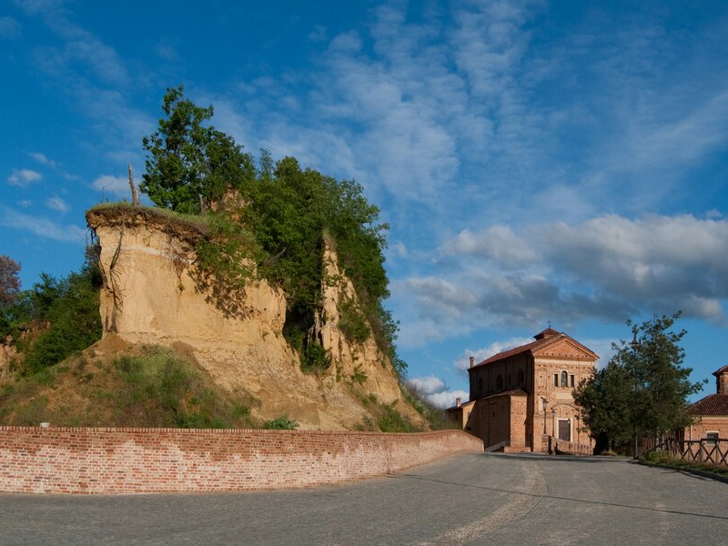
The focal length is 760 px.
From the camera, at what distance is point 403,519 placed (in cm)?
1439

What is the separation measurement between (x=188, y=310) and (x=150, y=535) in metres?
19.9

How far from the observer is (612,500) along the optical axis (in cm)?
1728

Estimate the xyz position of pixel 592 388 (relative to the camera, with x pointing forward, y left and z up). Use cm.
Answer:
(3995, -1230, -619)

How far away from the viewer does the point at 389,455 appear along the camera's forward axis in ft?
83.7

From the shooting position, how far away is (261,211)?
3693 cm

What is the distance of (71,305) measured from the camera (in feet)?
113

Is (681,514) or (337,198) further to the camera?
(337,198)

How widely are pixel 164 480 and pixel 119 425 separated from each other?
807cm

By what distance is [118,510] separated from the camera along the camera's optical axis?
48.2ft

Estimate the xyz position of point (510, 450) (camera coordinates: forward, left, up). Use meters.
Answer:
(67.94, -13.35, -16.17)

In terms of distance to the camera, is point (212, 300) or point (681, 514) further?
point (212, 300)

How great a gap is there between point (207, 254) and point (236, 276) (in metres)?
1.54

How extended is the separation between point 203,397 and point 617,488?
48.6 ft

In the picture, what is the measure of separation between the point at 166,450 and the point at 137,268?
1315cm

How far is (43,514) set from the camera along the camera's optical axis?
13959 mm

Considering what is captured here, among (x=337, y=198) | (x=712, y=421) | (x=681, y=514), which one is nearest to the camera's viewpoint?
(x=681, y=514)

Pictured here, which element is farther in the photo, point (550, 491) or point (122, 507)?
point (550, 491)

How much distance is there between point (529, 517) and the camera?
14543 millimetres

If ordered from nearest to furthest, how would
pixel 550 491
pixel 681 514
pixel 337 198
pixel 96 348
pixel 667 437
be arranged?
pixel 681 514 < pixel 550 491 < pixel 96 348 < pixel 667 437 < pixel 337 198

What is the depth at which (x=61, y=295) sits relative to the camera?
35.6m

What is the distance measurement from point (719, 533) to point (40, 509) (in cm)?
1227

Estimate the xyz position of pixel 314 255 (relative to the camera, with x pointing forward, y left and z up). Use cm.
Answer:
(3979, 258, 93)
